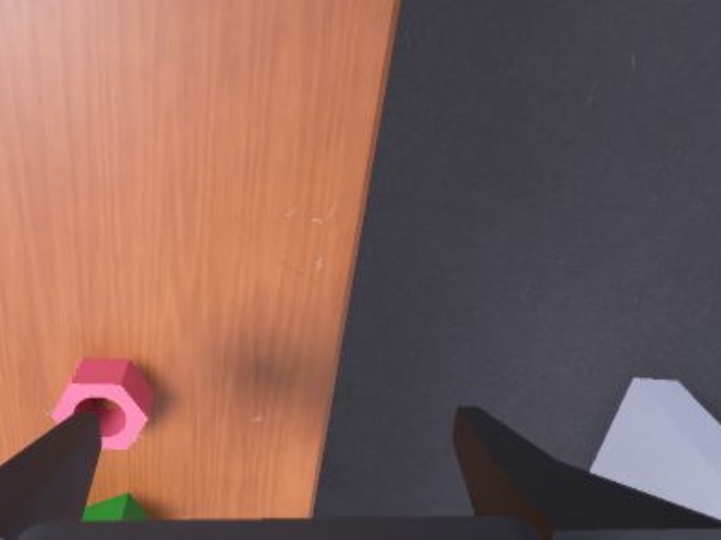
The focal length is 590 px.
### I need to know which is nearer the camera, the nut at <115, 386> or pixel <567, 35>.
the nut at <115, 386>

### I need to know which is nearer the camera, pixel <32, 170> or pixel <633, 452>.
pixel <32, 170>

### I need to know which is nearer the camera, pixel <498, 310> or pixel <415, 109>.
pixel <415, 109>

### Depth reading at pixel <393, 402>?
about 118 cm

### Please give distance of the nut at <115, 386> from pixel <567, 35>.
about 91 cm

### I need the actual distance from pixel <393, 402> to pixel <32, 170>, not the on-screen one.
about 108 cm

